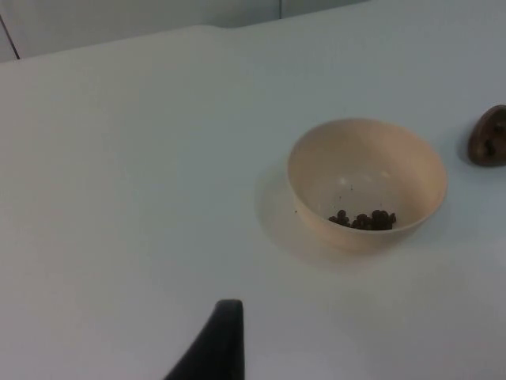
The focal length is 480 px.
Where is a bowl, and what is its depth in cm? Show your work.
Pixel: (365, 184)
Endpoints: (306, 223), (416, 136)
Apparent span = sqrt((416 - 306)^2 + (223 - 136)^2) = 140 px
Physical span: about 14.2 cm
Depth = focal length * physical span / apparent span = 480 * 14.2 / 140 = 48.7 cm
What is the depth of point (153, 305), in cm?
43.7
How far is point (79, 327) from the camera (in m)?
0.42
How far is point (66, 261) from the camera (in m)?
0.47
